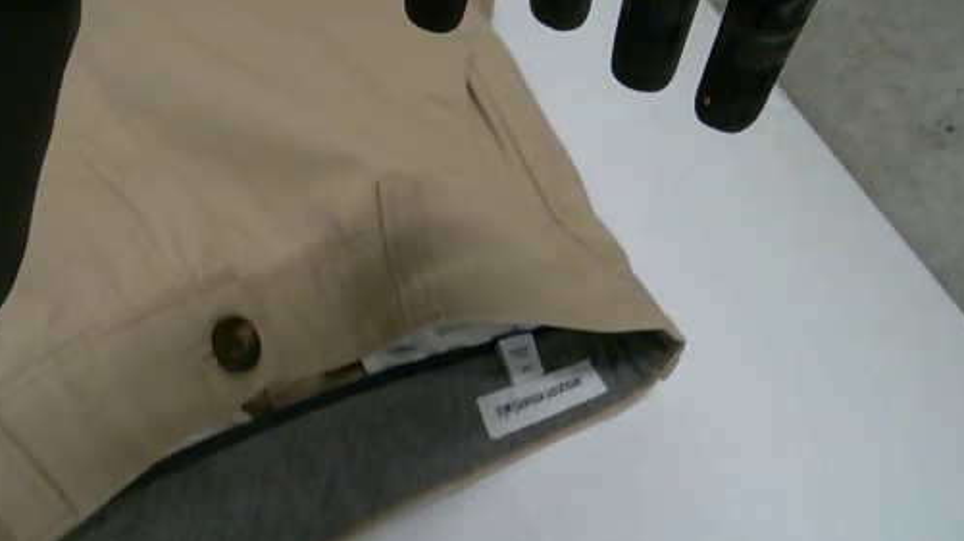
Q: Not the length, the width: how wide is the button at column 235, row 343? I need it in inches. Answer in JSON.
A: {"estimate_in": 0.6}
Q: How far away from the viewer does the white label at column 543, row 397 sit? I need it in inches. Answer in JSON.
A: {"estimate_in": 12.4}
